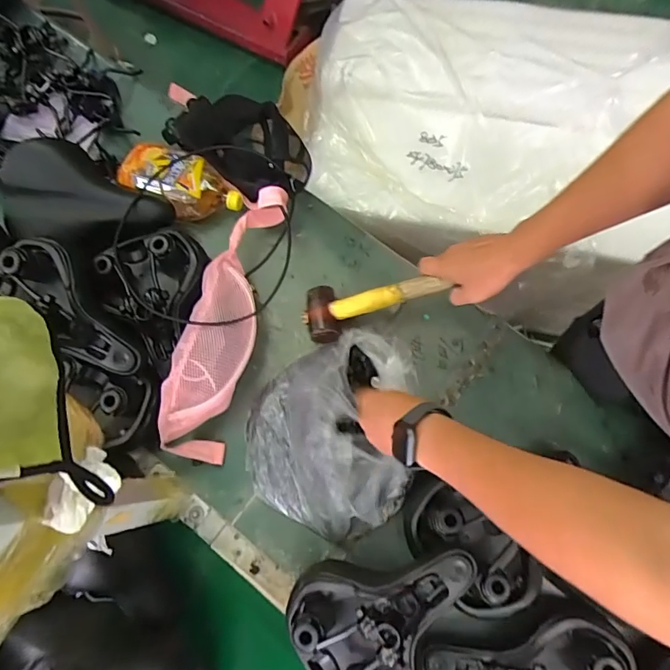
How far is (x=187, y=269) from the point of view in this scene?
0.76m

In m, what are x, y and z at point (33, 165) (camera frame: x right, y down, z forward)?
(-0.463, -0.262, 0.724)

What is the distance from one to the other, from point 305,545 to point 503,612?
0.27m

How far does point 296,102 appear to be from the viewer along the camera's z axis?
144.1 centimetres

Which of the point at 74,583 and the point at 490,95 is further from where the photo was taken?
the point at 490,95

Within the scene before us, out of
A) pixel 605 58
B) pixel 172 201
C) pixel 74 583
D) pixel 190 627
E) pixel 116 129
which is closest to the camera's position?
pixel 74 583

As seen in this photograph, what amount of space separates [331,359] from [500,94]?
699 millimetres

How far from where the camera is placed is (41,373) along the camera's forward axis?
0.34 m

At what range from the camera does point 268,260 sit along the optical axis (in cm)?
76.1

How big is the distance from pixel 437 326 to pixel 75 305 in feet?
1.76

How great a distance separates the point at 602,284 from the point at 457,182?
0.39 metres

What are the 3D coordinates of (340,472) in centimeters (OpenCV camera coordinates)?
(0.7, 17.5, 59.8)

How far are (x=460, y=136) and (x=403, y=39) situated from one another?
24.4 cm

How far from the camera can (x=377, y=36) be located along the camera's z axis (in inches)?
39.45

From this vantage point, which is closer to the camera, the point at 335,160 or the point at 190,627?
the point at 190,627

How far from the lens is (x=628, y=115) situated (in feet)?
3.07

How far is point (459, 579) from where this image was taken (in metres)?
0.55

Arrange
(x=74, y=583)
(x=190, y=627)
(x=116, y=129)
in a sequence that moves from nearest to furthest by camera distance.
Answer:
(x=74, y=583)
(x=190, y=627)
(x=116, y=129)

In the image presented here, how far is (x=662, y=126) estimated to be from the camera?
1.345ft

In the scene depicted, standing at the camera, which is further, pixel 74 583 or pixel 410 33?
pixel 410 33

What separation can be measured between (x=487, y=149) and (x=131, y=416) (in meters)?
0.84

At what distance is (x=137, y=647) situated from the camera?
2.075 feet

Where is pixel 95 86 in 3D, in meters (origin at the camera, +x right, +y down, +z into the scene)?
(-0.452, -0.469, 0.887)
